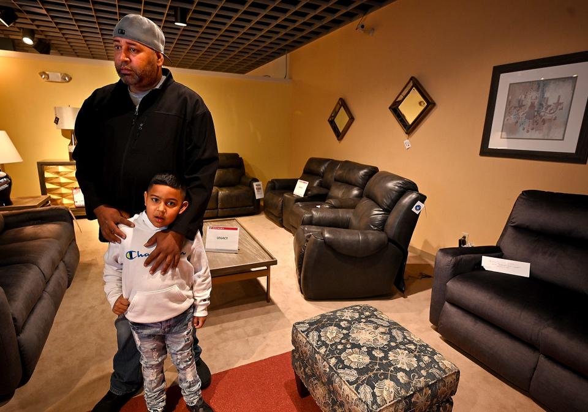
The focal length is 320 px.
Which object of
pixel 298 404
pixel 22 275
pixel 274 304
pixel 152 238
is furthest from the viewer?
pixel 274 304

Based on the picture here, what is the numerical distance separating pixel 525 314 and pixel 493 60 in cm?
212

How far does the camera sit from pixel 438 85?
3.12 metres

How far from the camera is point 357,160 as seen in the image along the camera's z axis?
431 centimetres

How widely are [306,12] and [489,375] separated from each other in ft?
13.2

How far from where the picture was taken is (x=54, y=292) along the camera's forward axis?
2.13 meters

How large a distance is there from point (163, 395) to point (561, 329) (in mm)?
1789

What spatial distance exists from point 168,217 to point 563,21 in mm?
2897

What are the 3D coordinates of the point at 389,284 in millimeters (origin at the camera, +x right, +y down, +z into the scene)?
(761, 626, 2541)

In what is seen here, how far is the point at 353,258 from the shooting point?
2402 millimetres

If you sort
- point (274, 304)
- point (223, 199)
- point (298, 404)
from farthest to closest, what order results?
point (223, 199) → point (274, 304) → point (298, 404)

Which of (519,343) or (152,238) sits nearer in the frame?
(152,238)

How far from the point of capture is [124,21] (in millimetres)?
1055

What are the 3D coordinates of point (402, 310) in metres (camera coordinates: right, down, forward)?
(0.82, 0.79, 2.41)

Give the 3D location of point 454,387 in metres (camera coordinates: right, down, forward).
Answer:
(0.64, 0.73, 1.28)

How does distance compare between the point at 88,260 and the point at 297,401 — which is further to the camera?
the point at 88,260

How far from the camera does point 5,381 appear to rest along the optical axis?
1412 millimetres

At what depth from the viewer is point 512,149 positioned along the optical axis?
8.43ft

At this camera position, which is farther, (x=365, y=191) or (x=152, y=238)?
(x=365, y=191)

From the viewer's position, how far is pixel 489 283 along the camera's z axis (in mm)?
1838

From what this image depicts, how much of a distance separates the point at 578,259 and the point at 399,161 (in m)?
2.06

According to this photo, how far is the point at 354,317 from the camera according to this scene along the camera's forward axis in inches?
60.6

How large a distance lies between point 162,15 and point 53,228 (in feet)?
9.86
